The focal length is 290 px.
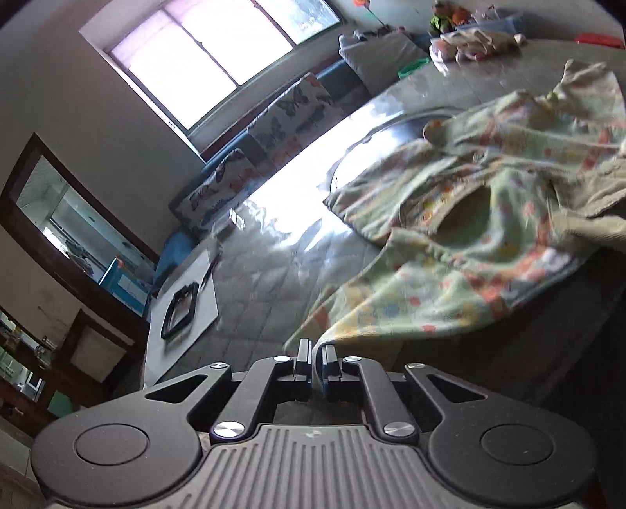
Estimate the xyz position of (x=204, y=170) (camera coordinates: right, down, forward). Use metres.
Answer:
(-0.767, -0.744, 1.823)

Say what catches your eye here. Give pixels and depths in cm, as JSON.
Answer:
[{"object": "glossy quilted table", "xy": [266, 274], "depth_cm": 38.1}]

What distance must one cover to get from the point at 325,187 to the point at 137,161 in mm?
1914

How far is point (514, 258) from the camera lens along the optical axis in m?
0.160

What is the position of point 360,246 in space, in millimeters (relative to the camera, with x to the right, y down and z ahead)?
(47, -33, 298)

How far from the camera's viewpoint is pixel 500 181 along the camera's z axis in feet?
0.666

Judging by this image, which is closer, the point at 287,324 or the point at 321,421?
the point at 321,421

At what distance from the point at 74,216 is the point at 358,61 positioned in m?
4.036

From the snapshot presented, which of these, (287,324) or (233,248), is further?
(233,248)

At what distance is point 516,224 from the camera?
6.87 inches

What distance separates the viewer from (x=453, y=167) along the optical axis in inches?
10.38

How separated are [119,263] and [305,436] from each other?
387.2 centimetres

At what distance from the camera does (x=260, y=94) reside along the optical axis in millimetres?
2284

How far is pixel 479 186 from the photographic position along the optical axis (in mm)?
225

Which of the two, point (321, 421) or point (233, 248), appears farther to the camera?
point (233, 248)

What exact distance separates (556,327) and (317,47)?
310.3 cm

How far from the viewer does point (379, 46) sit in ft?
5.291

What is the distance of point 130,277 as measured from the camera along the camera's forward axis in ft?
10.357
